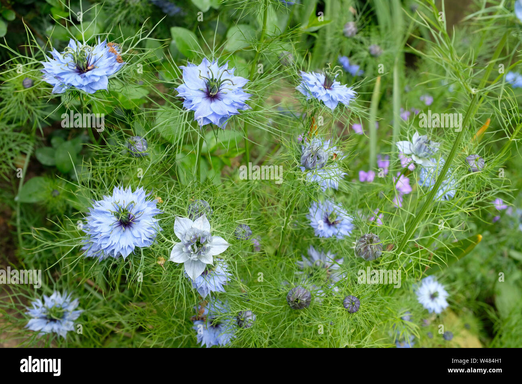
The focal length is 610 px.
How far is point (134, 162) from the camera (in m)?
0.401
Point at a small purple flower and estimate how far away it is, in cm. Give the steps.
Location: (212, 92)
Edges: (179, 67), (243, 110)
Span in the image = sqrt((243 - 179)^2 + (110 - 67)^2) = 77 px
Actual span ≈ 4.4 cm
Distance = focal length * actual span / span in the image = 610 * 4.4 / 77 = 34.9 cm
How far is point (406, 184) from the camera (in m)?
0.453
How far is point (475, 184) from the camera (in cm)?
41.1
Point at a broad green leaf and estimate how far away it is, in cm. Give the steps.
Location: (34, 190)
Edges: (15, 201), (50, 180)
Span in the image = sqrt((50 - 15)^2 + (201 - 180)^2) = 41 px
Actual span ≈ 3.2 cm
Distance = focal length * actual span / span in the image = 610 * 3.2 / 41 = 47.6 cm
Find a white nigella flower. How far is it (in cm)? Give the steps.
Location: (196, 245)
Edges: (193, 221), (198, 275)
Span in the image = sqrt((198 - 193)^2 + (275 - 221)^2) = 54 px
Actual span ≈ 3.1 cm
Distance = focal length * actual span / span in the image = 610 * 3.1 / 54 = 35.0 cm
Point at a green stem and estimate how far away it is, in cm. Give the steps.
Location: (451, 152)
Edges: (400, 254), (506, 32)
Span in the image = sqrt((506 - 400)^2 + (254 - 32)^2) = 246 px
Actual span ≈ 13.7 cm
Distance = focal length * actual span / span in the image = 610 * 13.7 / 246 = 34.0 cm
